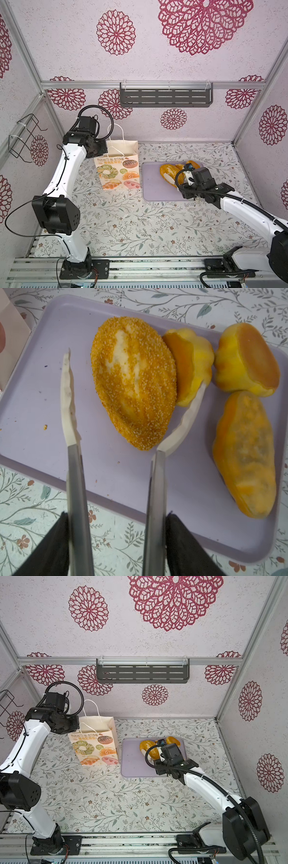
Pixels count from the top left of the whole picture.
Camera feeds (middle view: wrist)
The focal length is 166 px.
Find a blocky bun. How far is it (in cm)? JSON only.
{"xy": [246, 360], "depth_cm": 18.2}
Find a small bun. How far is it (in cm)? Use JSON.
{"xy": [191, 362], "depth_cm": 17.9}
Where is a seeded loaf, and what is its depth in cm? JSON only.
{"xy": [132, 388], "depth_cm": 17.2}
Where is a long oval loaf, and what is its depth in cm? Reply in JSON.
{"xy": [246, 455], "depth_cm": 17.7}
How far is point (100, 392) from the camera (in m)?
0.21
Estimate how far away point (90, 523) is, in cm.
20.8
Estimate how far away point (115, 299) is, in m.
0.28
